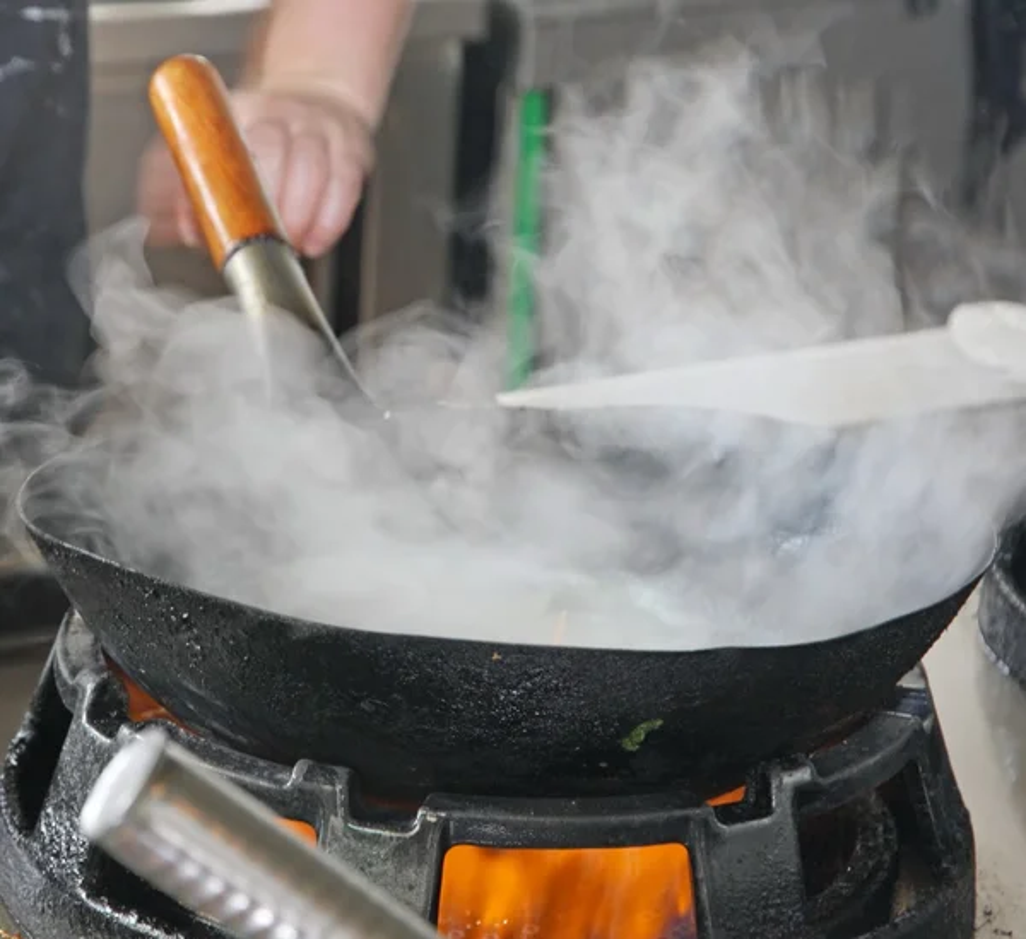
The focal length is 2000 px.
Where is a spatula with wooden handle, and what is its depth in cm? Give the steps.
Pixel: (231, 199)
Edges: (163, 62), (368, 397)
Apparent span = √((368 − 163)² + (397 − 62)²) = 393 px
Physical span ≈ 18.3 cm
Depth = focal length × physical span / apparent span = 2000 × 18.3 / 393 = 93.1 cm
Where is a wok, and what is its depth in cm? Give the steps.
Pixel: (443, 681)
Edges: (53, 462), (744, 770)
Apparent span = √((744 − 53)² + (770 − 462)²) = 757 px
Physical span ≈ 26.9 cm
Depth = focal length × physical span / apparent span = 2000 × 26.9 / 757 = 71.1 cm
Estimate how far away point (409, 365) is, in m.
1.130
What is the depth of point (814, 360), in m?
1.247
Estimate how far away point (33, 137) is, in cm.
121.9
